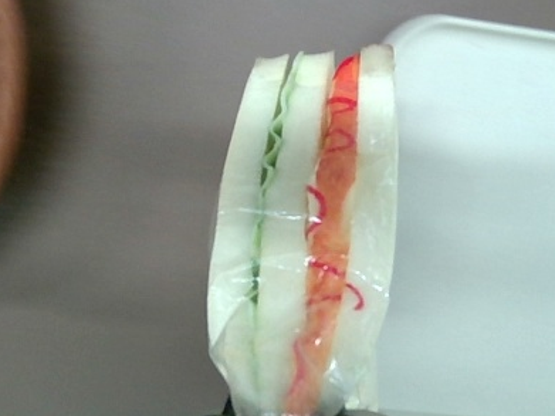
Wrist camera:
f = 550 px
Comparing the wrapped wedge seen at [304, 287] and point [198, 375], the more distant object is point [198, 375].
Comparing point [149, 341] and point [341, 131], the more distant object is point [149, 341].
Comparing point [470, 44] and point [317, 165], the more distant object is point [470, 44].
The distance from the camera to point [307, 108] is 0.160 m.
The depth of point [284, 84] is 0.169 m.
